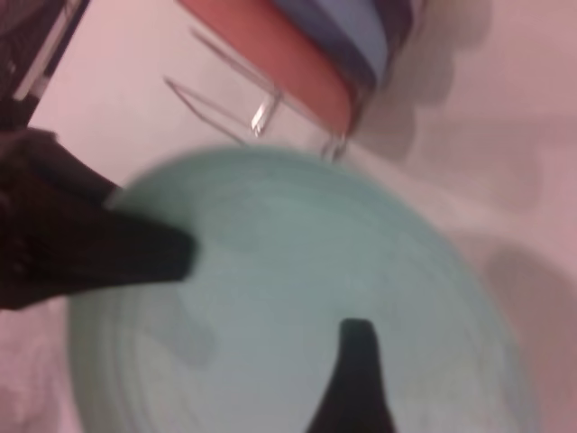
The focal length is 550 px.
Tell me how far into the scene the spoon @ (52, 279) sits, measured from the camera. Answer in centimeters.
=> not in the image
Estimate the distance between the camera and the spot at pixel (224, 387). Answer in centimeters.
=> 23.5 cm
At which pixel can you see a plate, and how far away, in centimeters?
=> (288, 298), 22.2 cm
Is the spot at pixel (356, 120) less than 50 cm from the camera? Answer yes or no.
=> yes
